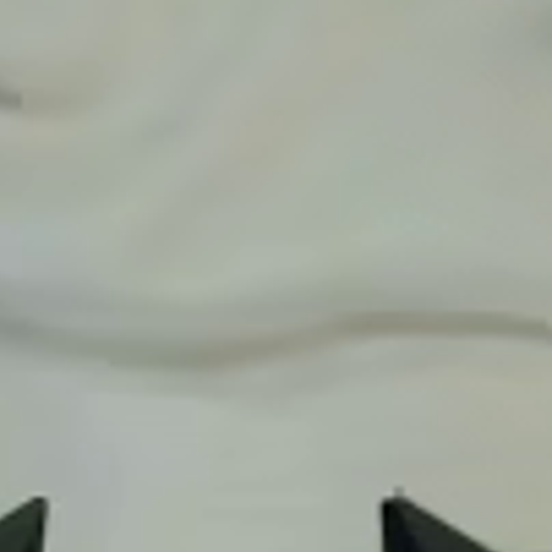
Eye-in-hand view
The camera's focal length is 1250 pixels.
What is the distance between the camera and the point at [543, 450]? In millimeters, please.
258 mm
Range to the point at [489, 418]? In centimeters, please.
26.4 cm
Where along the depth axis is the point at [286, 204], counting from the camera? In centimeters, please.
28.3 cm
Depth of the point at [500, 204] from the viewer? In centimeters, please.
25.4 cm
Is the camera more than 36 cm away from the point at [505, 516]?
no
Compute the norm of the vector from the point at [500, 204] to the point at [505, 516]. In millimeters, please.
65 mm
